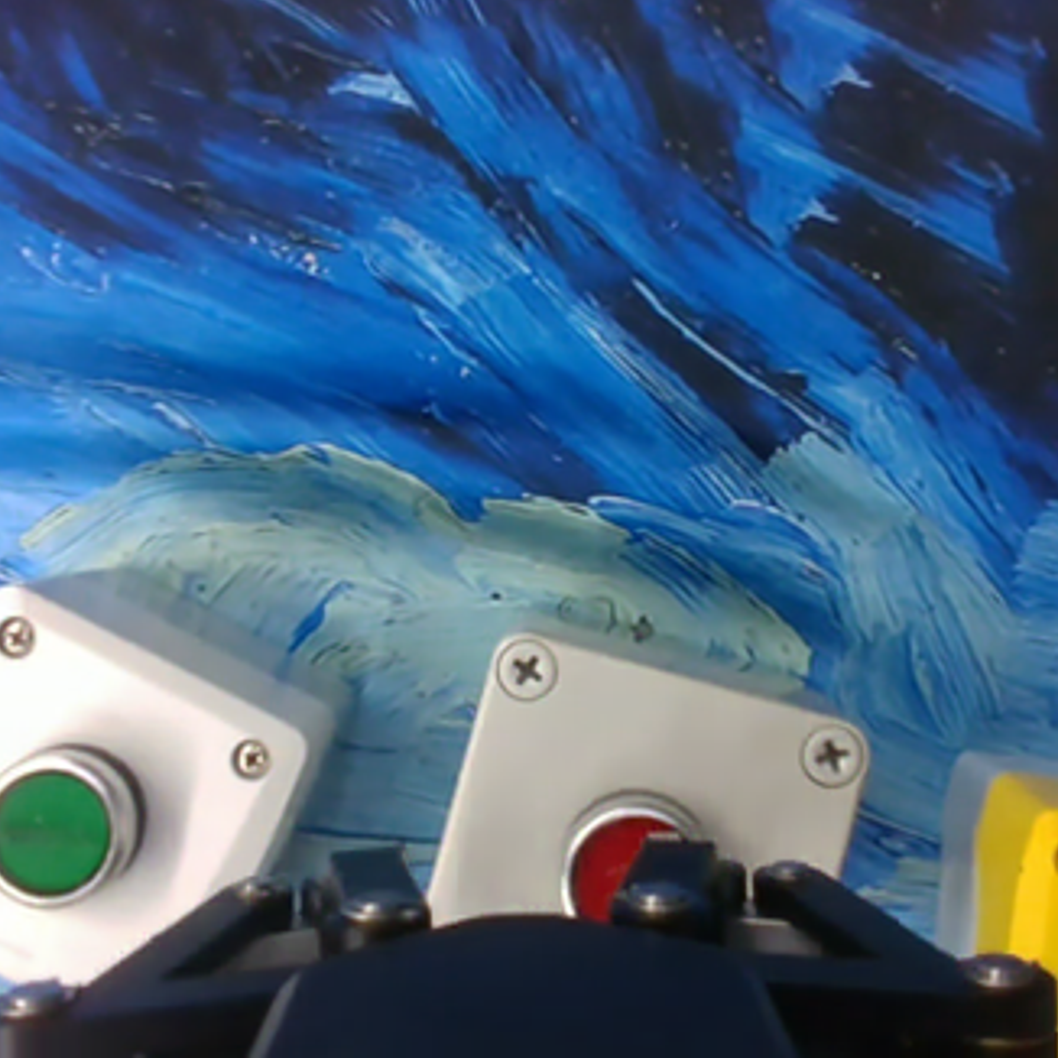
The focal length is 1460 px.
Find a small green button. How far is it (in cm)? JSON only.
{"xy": [50, 816], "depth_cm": 27.0}
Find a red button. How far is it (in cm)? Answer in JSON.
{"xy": [605, 842], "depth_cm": 25.9}
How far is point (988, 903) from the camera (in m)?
0.303
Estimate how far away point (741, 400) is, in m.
0.351
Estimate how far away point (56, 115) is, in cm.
35.6
